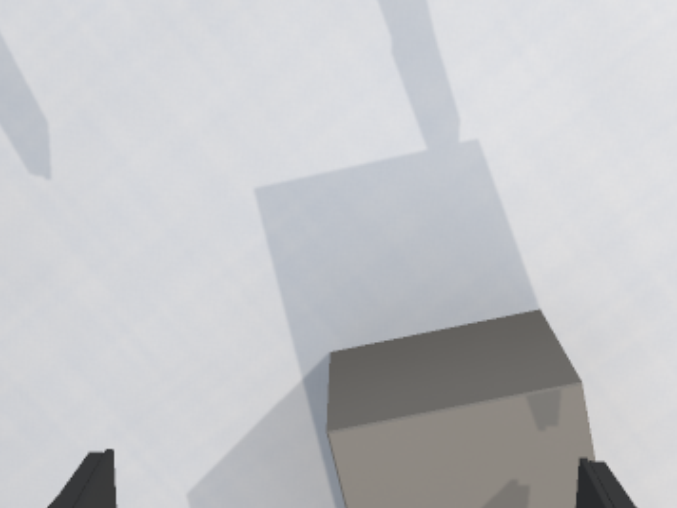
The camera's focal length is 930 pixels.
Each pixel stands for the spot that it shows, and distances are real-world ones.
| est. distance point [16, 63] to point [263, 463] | 4in |
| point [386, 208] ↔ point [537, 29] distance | 2in |
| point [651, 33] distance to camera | 7in |
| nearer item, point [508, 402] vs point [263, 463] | Point [508, 402] |
